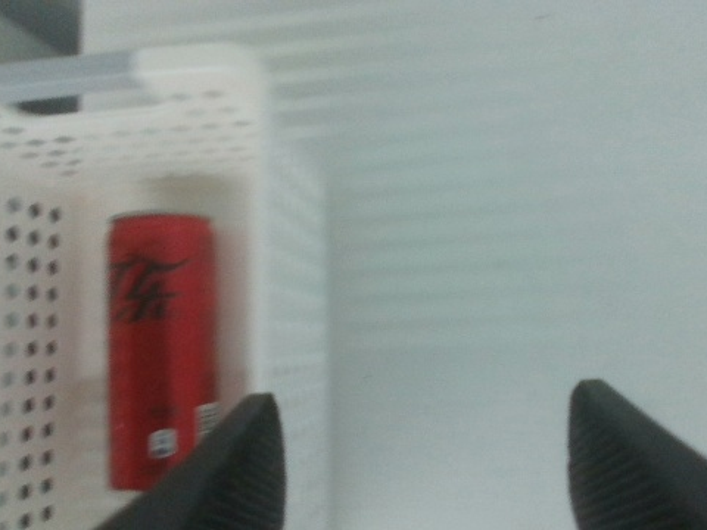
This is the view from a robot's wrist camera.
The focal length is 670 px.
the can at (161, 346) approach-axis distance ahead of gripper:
20.5 cm
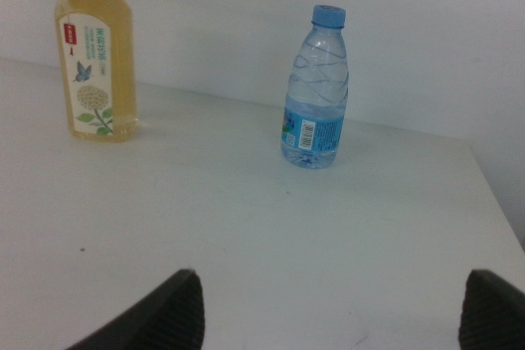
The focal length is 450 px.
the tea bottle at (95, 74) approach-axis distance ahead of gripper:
33.9 cm
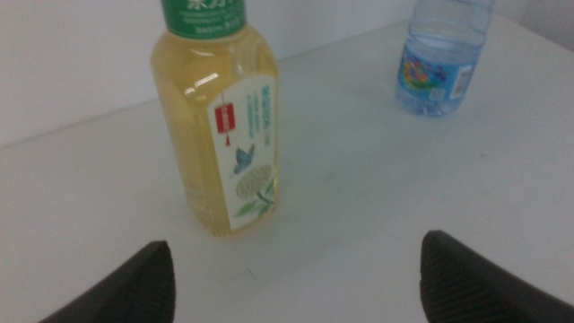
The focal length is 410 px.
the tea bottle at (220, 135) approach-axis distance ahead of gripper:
12.4 cm
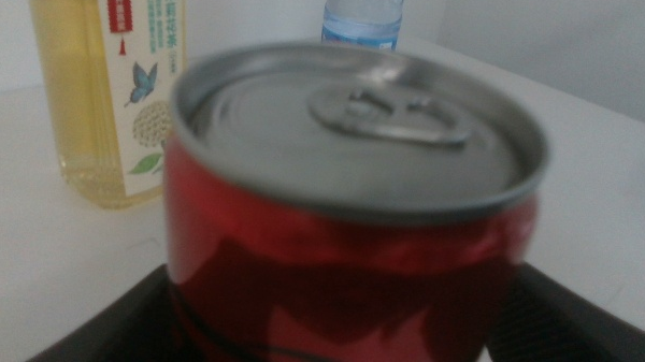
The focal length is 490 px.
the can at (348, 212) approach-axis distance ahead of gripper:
14.6 cm
